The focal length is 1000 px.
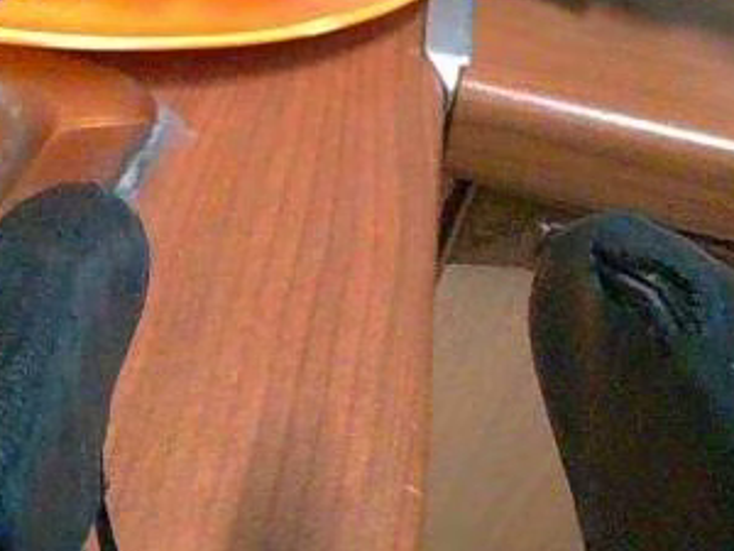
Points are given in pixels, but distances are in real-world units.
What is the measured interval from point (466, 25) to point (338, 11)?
60mm

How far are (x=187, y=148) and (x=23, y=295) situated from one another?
0.15m

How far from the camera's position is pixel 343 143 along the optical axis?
0.774ft

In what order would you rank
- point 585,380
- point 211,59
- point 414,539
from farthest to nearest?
point 211,59 > point 414,539 > point 585,380

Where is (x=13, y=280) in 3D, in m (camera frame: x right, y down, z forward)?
(-0.028, 0.000, 0.076)

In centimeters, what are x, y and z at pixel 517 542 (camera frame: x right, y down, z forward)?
(6.3, 11.3, 45.0)

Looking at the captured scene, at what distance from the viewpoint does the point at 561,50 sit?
31.1cm

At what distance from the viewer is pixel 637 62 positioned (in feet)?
1.03

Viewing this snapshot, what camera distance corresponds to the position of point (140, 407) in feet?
0.53

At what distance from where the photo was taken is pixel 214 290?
0.615 feet

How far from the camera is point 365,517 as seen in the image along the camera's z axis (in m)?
0.16

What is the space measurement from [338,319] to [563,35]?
16.9 cm

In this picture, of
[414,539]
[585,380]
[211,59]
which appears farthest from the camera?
[211,59]

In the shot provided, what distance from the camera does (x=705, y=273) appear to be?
8.7 centimetres

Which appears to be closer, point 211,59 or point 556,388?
point 556,388

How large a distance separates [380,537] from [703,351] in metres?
0.09

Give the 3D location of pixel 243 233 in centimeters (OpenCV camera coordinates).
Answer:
(-2.6, -0.9, 20.2)

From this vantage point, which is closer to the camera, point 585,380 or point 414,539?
point 585,380

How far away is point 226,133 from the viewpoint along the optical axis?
0.23 metres

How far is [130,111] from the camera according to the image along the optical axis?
218 mm

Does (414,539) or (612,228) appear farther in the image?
(414,539)

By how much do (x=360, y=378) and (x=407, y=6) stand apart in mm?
164

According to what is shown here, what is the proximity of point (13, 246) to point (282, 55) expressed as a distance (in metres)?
0.19
